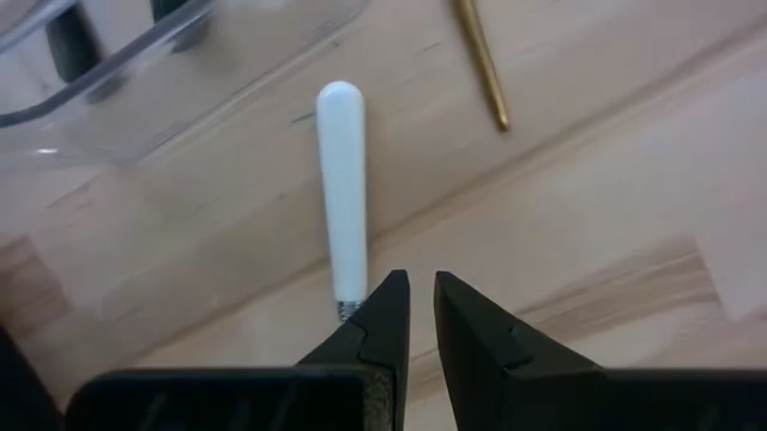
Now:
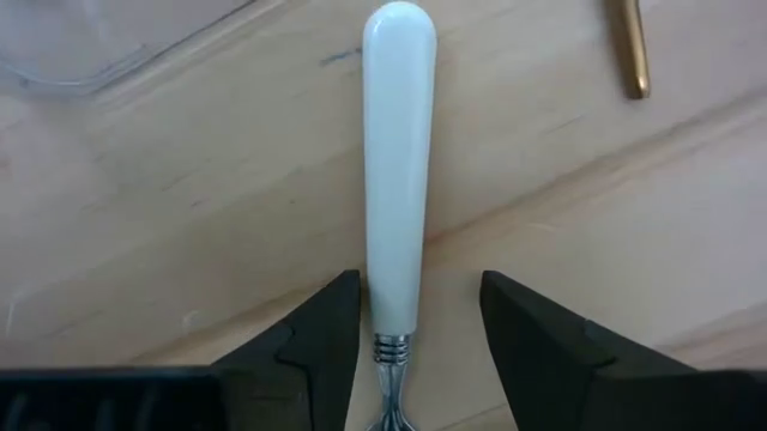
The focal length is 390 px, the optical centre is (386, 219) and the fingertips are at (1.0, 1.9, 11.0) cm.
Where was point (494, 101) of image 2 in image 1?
[408, 139]
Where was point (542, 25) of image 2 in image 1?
[435, 87]
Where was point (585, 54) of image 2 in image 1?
[465, 103]
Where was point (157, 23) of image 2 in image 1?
[183, 106]
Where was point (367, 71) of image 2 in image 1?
[319, 128]
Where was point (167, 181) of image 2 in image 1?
[195, 207]
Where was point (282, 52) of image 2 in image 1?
[265, 118]
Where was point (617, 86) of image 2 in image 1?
[491, 123]
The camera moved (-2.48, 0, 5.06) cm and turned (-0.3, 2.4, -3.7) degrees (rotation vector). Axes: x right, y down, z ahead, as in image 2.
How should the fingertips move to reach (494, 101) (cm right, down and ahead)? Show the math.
In image 1: (408, 139)
Lens distortion: small
Without the rotation = (408, 139) rotated by (0.3, -2.4, 3.7) degrees = (397, 138)
Parallax in x = 397 - 494 = -97 px
Pixels from centre = 397 - 386 = 11 px
Depth = (focal length * move right - pixels from centre * move ahead) / parallax = (390 * (-2.48) - 11 * 5.06) / (-97) = (-967.2 - 55.66) / (-97) = -1022.86 / (-97) = 10.5 cm
Right of the camera = (x - centre x) * depth / focal length = (494 - 386) * 10.5 / 390 = 2.9 cm
Down from the camera = (y - centre y) * depth / focal length = (101 - 219) * 10.5 / 390 = -3.2 cm
From the fingertips = (right, down, depth) - fingertips = (2.9, -3.2, 10.5) - (1.0, 1.9, 11.0) = (1.9, -5.1, -0.5) cm
Is that point where the fingertips would close? no
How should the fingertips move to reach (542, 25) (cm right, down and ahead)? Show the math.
In image 1: (435, 87)
Lens distortion: small
Without the rotation = (435, 87) rotated by (0.3, -2.4, 3.7) degrees = (427, 88)
Parallax in x = 427 - 542 = -115 px
Pixels from centre = 427 - 386 = 41 px
Depth = (focal length * move right - pixels from centre * move ahead) / parallax = (390 * (-2.48) - 41 * 5.06) / (-115) = (-967.2 - 207.46) / (-115) = -1174.66 / (-115) = 10.2 cm
Right of the camera = (x - centre x) * depth / focal length = (542 - 386) * 10.2 / 390 = 4.1 cm
Down from the camera = (y - centre y) * depth / focal length = (25 - 219) * 10.2 / 390 = -5.1 cm
From the fingertips = (right, down, depth) - fingertips = (4.1, -5.1, 10.2) - (1.0, 1.9, 11.0) = (3.1, -7.0, -0.8) cm
Is that point where the fingertips would close? no
